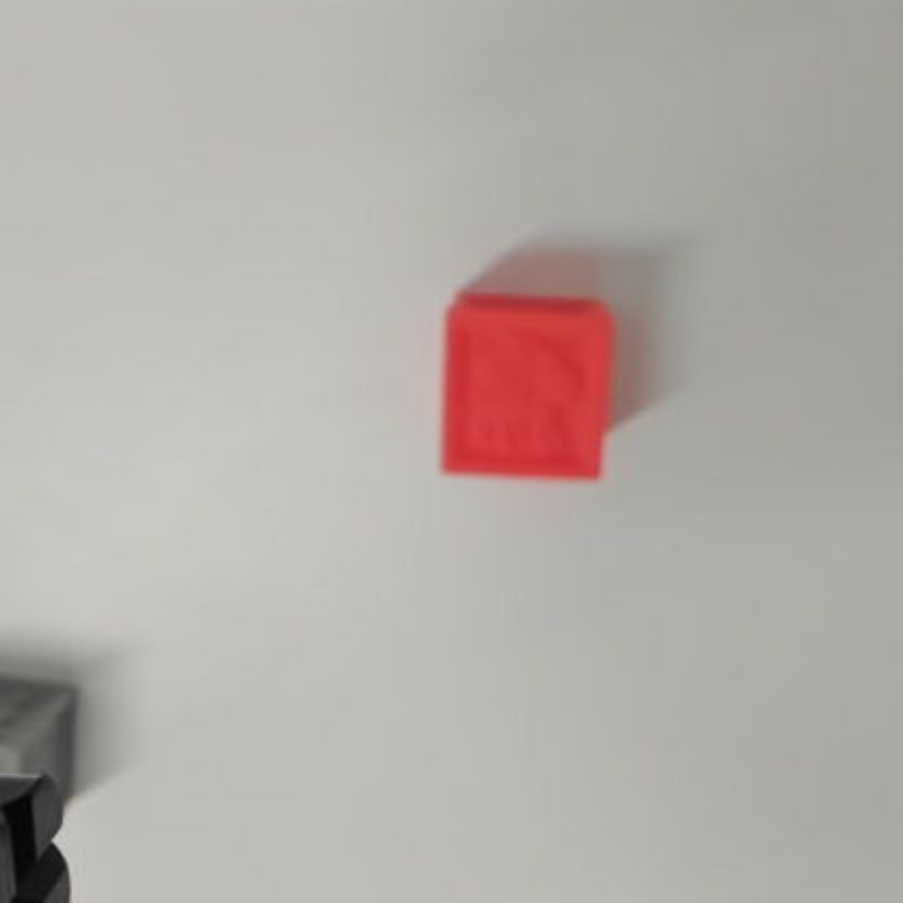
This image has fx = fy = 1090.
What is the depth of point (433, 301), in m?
0.399
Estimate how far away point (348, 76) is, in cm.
37.8
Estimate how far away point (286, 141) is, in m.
0.384
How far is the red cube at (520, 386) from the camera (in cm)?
35.7
